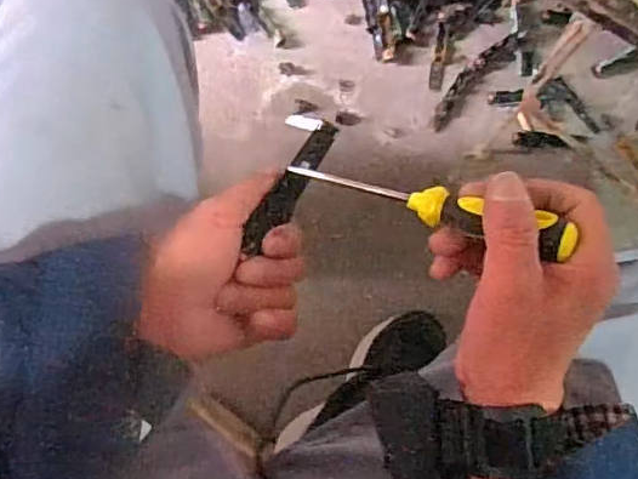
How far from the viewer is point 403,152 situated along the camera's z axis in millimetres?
897

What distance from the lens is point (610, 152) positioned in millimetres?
879

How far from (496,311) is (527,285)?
1.9 centimetres

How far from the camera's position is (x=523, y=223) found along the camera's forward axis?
12.63 inches

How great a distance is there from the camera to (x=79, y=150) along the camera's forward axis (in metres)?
0.391

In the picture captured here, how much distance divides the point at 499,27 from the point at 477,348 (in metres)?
0.698

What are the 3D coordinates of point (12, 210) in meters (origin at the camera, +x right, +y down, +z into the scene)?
(-0.160, -0.014, 0.365)

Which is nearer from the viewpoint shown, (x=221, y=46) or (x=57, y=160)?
(x=57, y=160)

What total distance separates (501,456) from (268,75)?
67.3cm

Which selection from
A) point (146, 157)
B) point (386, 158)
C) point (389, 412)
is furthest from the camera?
point (386, 158)

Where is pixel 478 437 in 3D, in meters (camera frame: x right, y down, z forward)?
(0.081, 0.100, 0.333)

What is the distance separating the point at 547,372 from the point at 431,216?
0.098 meters

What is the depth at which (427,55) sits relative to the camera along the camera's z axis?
3.017 feet

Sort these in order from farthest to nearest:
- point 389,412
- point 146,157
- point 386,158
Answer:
1. point 386,158
2. point 146,157
3. point 389,412

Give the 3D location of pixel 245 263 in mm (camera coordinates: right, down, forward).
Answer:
(-40, 14, 382)

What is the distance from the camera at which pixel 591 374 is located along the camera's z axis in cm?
37.3

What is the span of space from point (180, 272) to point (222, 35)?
627mm

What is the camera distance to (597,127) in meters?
0.897

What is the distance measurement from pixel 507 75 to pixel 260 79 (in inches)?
12.99

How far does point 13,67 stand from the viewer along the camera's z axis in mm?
377

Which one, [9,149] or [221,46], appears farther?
[221,46]

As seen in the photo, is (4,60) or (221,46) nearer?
(4,60)

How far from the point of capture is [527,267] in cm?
32.0
